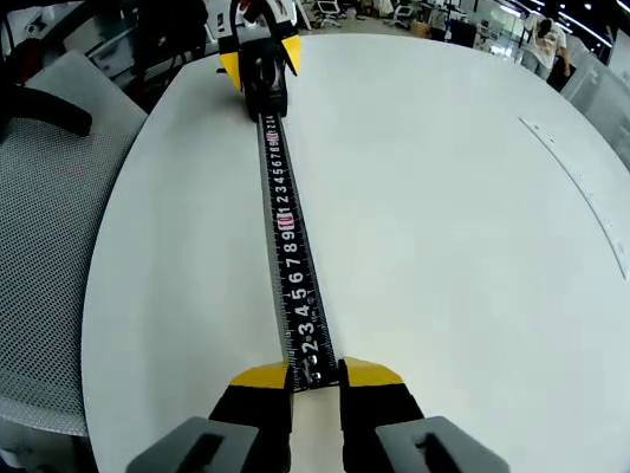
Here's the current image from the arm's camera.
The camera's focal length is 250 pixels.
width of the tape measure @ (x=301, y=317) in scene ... 1 inch
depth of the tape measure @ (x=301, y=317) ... 5 inches
